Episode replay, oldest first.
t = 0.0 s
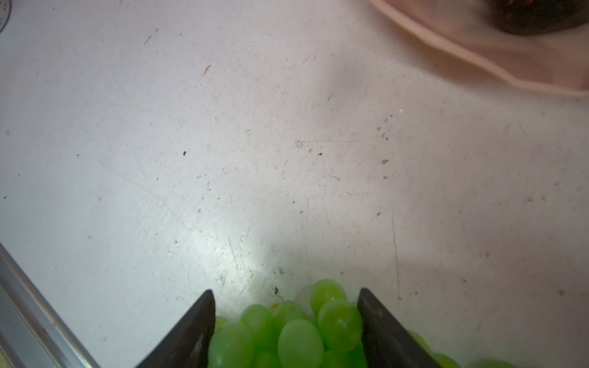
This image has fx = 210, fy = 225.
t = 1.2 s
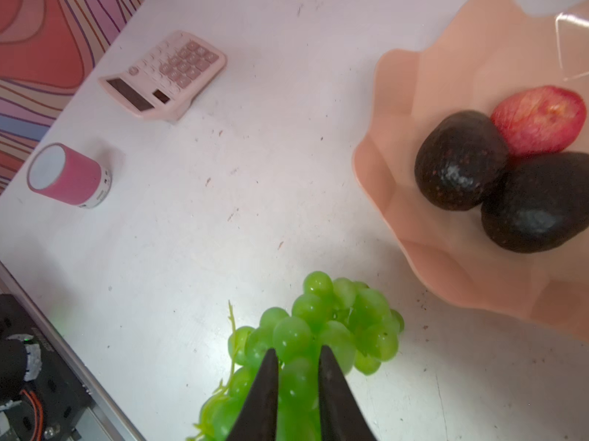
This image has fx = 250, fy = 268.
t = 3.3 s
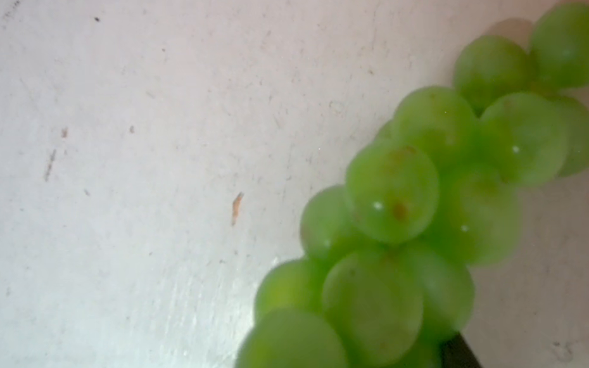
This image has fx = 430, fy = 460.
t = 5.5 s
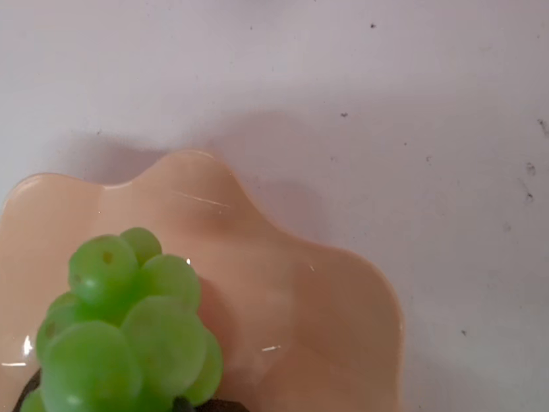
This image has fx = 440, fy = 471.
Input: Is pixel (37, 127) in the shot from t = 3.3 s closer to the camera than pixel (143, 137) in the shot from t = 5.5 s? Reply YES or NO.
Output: YES
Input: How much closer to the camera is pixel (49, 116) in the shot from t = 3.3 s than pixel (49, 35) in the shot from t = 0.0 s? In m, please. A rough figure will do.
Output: 0.05 meters
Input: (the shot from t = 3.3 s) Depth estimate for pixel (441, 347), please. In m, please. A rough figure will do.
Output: about 0.09 meters
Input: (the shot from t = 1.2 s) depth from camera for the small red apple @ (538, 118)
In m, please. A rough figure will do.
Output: about 0.19 meters
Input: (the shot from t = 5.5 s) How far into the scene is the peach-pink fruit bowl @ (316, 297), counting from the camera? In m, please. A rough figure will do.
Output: about 0.23 meters
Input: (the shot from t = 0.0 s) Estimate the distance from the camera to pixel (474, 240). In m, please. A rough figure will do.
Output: about 0.11 meters
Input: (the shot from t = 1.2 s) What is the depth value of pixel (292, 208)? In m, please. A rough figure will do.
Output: about 0.27 meters
